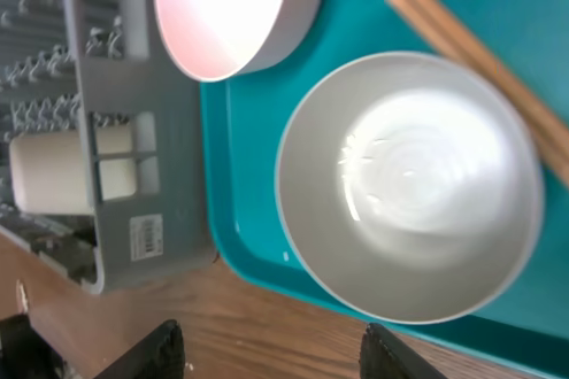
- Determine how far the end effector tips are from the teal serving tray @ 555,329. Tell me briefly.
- Approximately 6.1 inches.
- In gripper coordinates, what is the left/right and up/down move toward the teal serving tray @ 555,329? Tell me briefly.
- You'd move 5.2 inches right and 2.1 inches down.
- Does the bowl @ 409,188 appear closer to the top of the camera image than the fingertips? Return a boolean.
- True.
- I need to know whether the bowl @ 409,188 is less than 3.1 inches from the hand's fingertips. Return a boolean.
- False
